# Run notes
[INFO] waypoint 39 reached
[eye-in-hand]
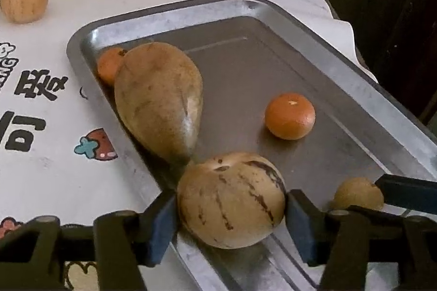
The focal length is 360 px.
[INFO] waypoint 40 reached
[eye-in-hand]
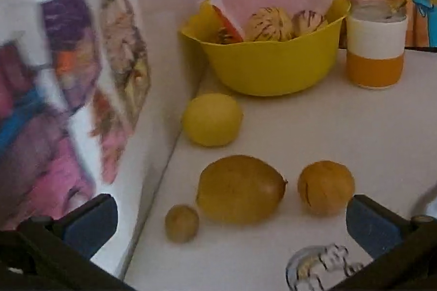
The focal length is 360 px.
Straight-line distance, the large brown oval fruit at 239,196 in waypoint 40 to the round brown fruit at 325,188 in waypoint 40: 0.065 m.
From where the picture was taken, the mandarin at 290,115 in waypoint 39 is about 0.227 m away.
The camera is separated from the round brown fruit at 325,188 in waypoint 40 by 0.256 m.
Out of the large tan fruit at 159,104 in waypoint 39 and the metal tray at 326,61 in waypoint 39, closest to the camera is the large tan fruit.
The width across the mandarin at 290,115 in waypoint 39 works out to 0.033 m.
